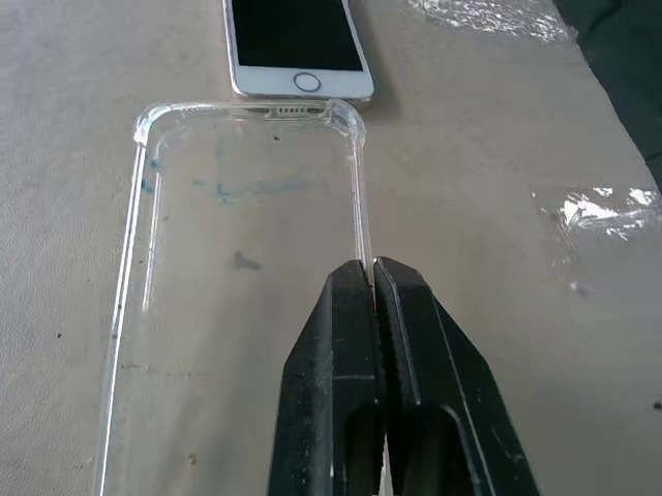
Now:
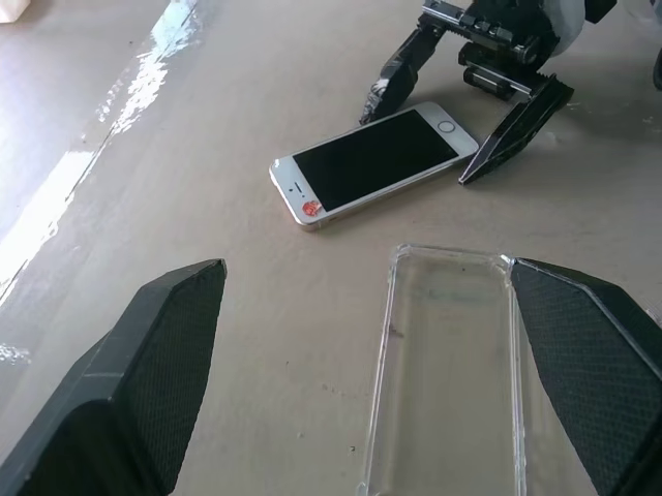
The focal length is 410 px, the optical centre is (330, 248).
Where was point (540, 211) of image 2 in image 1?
[417, 98]
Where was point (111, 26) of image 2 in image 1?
out of view
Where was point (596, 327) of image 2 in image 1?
on the gripper
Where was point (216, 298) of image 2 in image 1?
on the gripper
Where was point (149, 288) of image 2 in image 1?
on the gripper
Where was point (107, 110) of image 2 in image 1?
out of view
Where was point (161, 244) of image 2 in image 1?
out of view
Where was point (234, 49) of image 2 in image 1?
out of view
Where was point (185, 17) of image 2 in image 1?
out of view
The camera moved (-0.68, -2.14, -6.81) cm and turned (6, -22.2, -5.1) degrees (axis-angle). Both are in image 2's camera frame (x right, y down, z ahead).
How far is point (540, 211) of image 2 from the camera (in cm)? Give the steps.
Same point in image 1: (417, 98)
Lens distortion: small
With the camera's turn undone = (417, 98) rotated by (-6, 22.2, 5.1) degrees = (616, 140)
Disparity in x = 616 − 540 = 76 px
Pixels from centre = 616 − 330 = 286 px
Depth = (focal length × move right − pixels from centre × move ahead) ÷ disparity = (410 × (-0.68) − 286 × (-6.81)) ÷ 76 = (-278.8 − (-1947.66)) ÷ 76 = 1668.86 ÷ 76 = 22.0 cm
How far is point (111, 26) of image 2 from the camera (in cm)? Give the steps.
Same point in image 1: out of view, so can't triangulate
Depth by eye ≈ 39.2 cm
